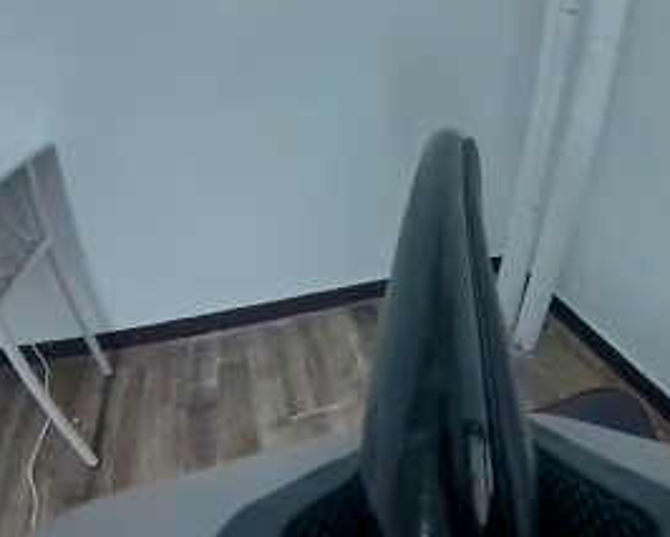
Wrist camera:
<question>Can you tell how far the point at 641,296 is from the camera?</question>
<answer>~921 mm</answer>
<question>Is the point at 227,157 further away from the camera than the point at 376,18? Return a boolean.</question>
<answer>true</answer>
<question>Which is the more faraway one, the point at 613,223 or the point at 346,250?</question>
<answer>the point at 346,250</answer>
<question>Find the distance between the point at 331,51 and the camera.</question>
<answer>~1028 mm</answer>
